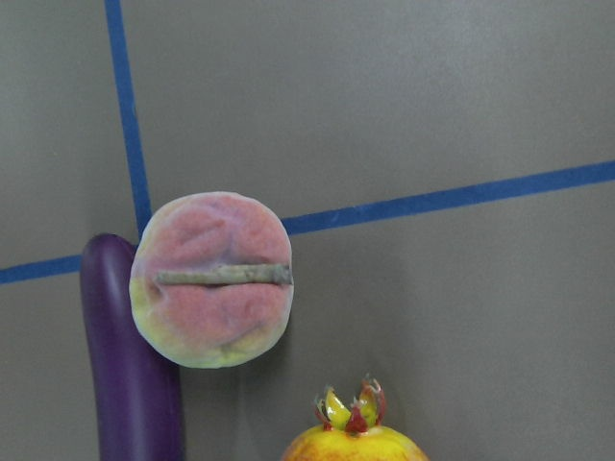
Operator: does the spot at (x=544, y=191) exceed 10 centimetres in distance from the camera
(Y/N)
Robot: Y.
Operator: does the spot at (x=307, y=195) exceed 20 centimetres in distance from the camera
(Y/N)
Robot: Y.
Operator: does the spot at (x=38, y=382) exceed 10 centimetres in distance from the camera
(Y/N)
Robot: Y.
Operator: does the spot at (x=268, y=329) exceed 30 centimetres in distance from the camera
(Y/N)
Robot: N.
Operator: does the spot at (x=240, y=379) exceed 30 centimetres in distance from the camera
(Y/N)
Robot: N.
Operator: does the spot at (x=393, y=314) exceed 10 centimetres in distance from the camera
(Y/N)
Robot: Y.
